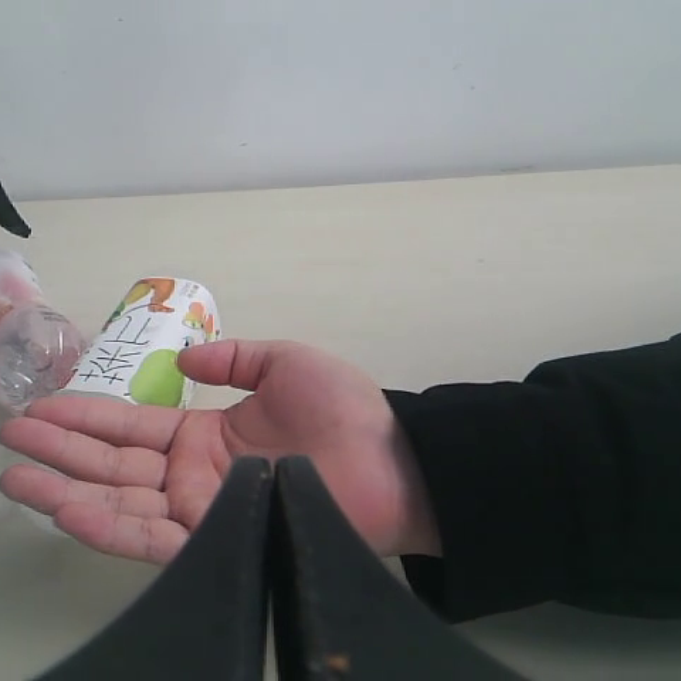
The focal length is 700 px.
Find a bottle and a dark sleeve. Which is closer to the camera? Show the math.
Bottle: pixel (30, 346), depth ≈ 42.3 cm
Dark sleeve: pixel (575, 478), depth ≈ 23.4 cm
Compare the depths: 23.4 < 42.3
Closer to the camera: dark sleeve
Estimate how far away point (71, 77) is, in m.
0.623
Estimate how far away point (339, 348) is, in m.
0.474
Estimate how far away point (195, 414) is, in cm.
29.2
